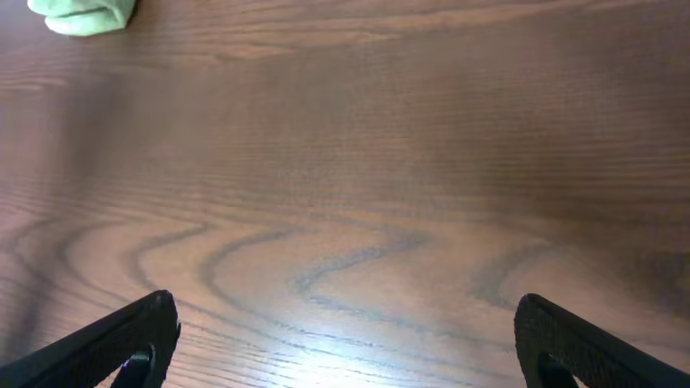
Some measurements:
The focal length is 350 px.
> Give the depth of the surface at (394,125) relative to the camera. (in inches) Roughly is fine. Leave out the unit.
11
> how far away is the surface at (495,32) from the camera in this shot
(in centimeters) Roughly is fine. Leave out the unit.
28
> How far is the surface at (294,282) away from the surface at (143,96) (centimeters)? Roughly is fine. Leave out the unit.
30
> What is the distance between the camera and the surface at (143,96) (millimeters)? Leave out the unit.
408
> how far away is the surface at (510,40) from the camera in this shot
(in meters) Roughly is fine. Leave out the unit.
0.27
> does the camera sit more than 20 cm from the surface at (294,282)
Yes
